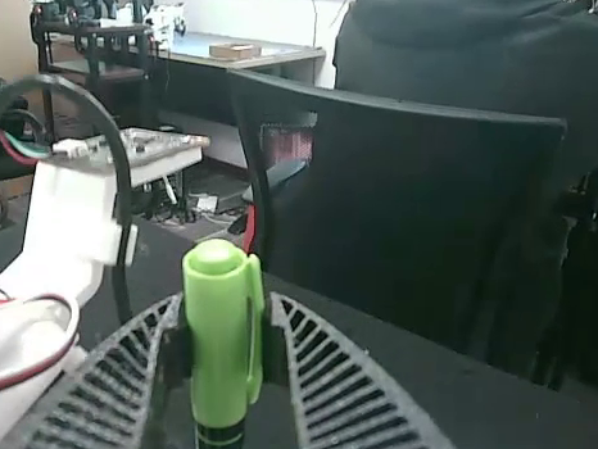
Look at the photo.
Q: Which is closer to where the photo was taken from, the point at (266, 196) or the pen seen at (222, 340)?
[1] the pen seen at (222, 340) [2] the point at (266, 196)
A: 1
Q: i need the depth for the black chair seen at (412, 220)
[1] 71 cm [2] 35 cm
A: 1
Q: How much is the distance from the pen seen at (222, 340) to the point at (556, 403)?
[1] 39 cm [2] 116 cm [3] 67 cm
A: 1
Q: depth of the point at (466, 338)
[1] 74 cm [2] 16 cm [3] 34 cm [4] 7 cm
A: 1
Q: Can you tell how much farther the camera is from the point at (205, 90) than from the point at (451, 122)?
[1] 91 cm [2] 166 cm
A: 2
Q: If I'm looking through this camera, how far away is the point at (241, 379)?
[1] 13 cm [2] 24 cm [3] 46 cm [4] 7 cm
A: 1
